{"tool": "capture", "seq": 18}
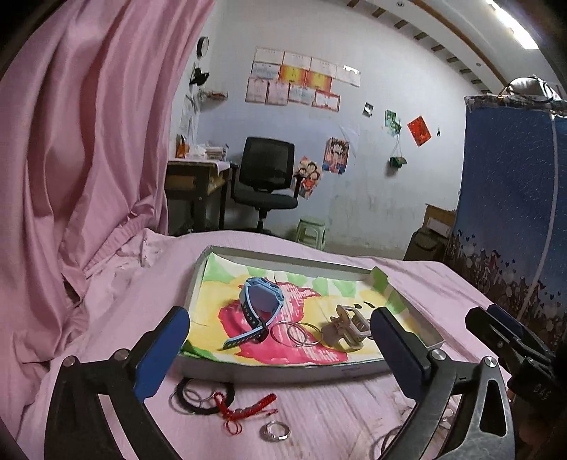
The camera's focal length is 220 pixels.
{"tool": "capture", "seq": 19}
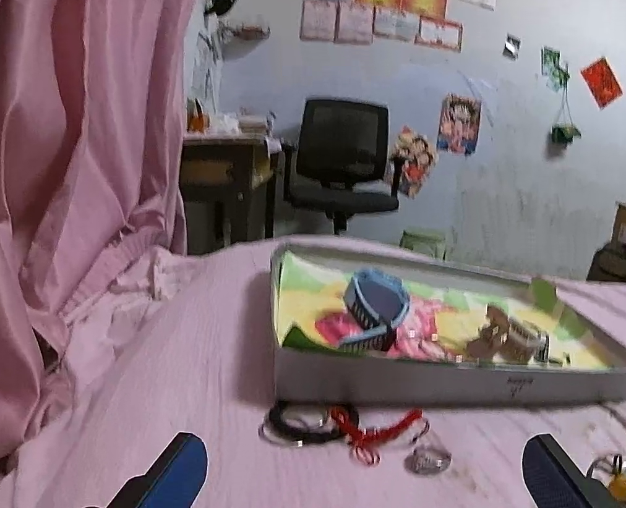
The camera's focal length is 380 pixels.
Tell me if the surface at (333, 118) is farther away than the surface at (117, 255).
Yes

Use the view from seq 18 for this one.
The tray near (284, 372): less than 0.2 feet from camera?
No

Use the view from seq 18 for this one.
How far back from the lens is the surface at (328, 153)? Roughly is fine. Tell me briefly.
Somewhere near 7 feet.

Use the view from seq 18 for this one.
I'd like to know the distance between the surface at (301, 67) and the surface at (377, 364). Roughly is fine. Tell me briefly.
Around 8 feet.

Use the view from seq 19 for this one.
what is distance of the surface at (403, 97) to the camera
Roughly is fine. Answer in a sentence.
That's 7 feet.

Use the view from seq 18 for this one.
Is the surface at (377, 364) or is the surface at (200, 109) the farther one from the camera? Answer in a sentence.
The surface at (200, 109) is deeper.

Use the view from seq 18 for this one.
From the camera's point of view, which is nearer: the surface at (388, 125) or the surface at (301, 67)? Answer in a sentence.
That would be the surface at (301, 67).

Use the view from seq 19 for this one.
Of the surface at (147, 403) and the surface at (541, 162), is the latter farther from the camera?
Yes

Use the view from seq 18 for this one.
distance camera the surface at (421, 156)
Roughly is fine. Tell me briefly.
7 feet or so.

